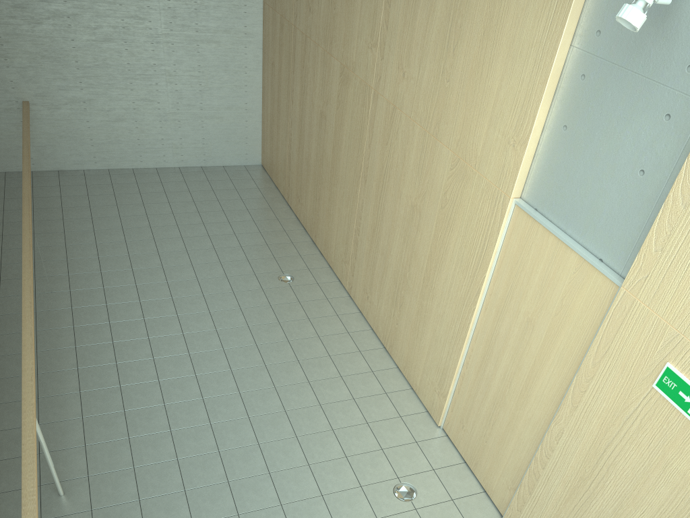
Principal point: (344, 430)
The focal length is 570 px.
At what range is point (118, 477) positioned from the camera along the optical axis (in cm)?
426

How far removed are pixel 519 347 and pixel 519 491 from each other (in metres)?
1.02

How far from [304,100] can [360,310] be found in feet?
8.67

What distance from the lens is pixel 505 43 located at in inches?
134

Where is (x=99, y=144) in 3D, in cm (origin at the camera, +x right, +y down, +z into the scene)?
(-334, -390, 780)

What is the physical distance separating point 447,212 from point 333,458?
2086 millimetres

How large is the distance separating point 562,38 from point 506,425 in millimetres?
2324

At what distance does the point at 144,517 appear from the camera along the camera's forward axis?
13.3 feet

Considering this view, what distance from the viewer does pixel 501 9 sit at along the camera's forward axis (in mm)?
3392

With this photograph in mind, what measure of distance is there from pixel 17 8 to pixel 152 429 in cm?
564

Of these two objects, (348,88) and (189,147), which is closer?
(348,88)

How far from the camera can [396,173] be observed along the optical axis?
193 inches

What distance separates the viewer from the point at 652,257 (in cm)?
275

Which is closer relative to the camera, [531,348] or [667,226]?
[667,226]

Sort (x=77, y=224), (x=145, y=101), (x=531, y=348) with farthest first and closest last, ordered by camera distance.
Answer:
(x=145, y=101) > (x=77, y=224) > (x=531, y=348)

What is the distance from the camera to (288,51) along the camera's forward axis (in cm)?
683

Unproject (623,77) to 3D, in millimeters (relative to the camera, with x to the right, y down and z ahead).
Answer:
(1363, -1723, 2800)

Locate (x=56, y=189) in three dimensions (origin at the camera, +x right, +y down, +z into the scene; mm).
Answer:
(-3754, -3135, 7443)

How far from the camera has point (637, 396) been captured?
2.98 m

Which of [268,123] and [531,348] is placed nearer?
[531,348]

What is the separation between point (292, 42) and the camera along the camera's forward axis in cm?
663

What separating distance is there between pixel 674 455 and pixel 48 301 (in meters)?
5.59

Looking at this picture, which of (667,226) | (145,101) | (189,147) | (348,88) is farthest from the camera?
(189,147)
